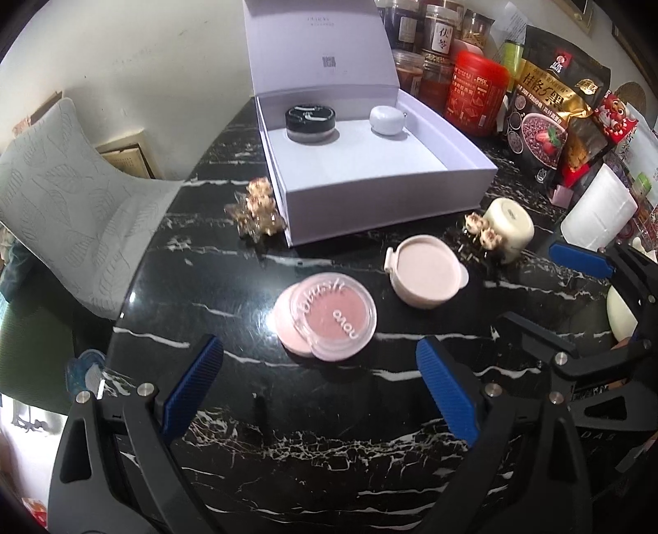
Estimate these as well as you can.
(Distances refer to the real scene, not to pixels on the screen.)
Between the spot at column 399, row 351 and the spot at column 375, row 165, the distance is 0.21 metres.
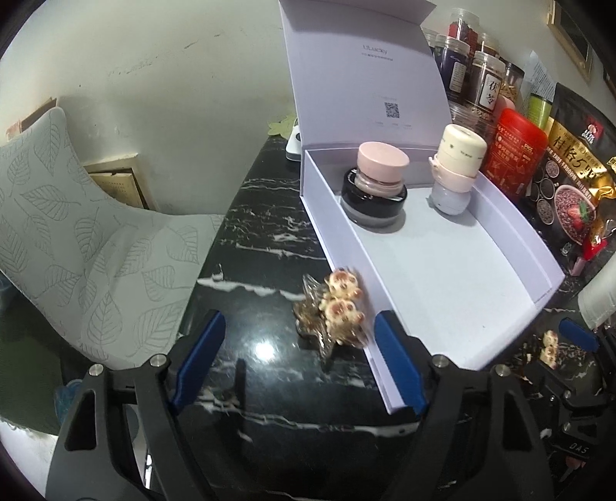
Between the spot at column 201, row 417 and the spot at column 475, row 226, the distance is 0.34 metres.
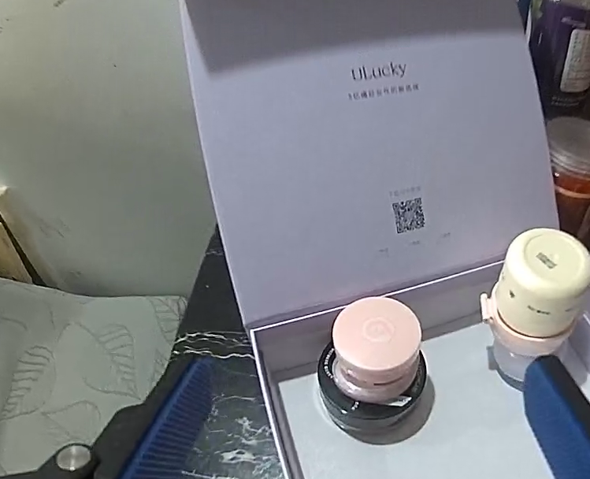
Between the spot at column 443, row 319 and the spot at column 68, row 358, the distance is 0.59 metres.
